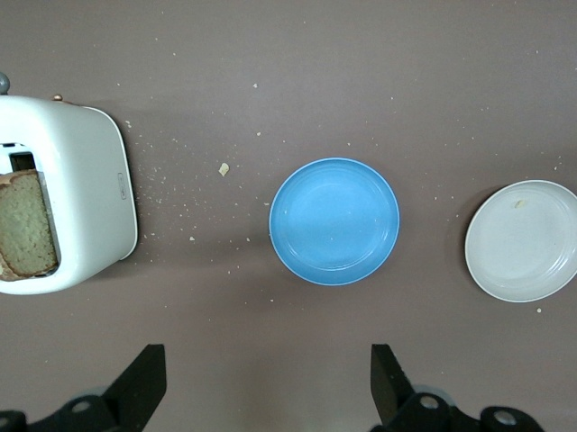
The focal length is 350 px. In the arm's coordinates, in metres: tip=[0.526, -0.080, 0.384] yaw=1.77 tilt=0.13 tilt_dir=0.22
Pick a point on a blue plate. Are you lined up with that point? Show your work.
Blue plate: pixel (334, 220)
Spot straight below the gripper: (284, 207)
Error right in the picture ≈ 0.080 m
Error up in the picture ≈ -0.024 m
Picture right, in the arm's axes = (cos(yaw), sin(yaw)) = (cos(1.77), sin(1.77)) = (-0.198, 0.980)
Picture up, in the arm's axes = (-sin(yaw), cos(yaw)) = (-0.980, -0.198)
Move = error right · picture right + error up · picture up = 0.080 · (-0.198, 0.980) + (-0.024) · (-0.980, -0.198) = (0.008, 0.083) m
New position = tip + move = (0.526, -0.080) + (0.008, 0.083) = (0.534, 0.003) m
Distance to move = √(0.008² + 0.083²) = 0.083 m
Lined up (within 0.02 m)? 0.083 ≥ 0.02, so no
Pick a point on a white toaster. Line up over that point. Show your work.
White toaster: pixel (87, 198)
Spot straight below the gripper: (284, 207)
Error right in the picture ≈ -0.229 m
Error up in the picture ≈ 0.038 m
Picture right, in the arm's axes = (cos(yaw), sin(yaw)) = (cos(1.77), sin(1.77)) = (-0.198, 0.980)
Picture up, in the arm's axes = (-sin(yaw), cos(yaw)) = (-0.980, -0.198)
Move = error right · picture right + error up · picture up = -0.229 · (-0.198, 0.980) + 0.038 · (-0.980, -0.198) = (0.008, -0.232) m
New position = tip + move = (0.526, -0.080) + (0.008, -0.232) = (0.534, -0.312) m
Distance to move = √(0.008² + (-0.232)²) = 0.232 m
Lined up already (within 0.02 m)? 0.232 ≥ 0.02, so no
